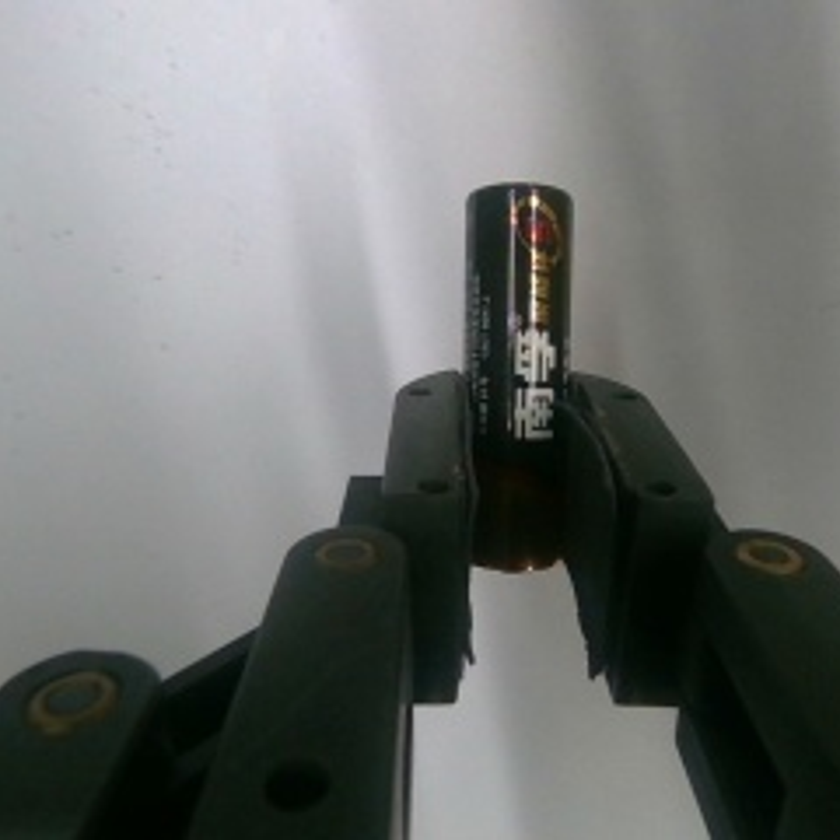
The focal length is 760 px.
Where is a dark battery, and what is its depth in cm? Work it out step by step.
Position in the image: (519, 215)
Endpoints: (519, 183), (519, 568)
Size in the image = 568 − 183 = 385 px
Real size ≈ 4.2 cm
Distance from the camera = focal length × real size ÷ size in the image = 760 × 4.2 ÷ 385 = 8.3 cm
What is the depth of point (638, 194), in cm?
15.7
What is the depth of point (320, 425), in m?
0.16
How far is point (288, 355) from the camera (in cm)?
15.7
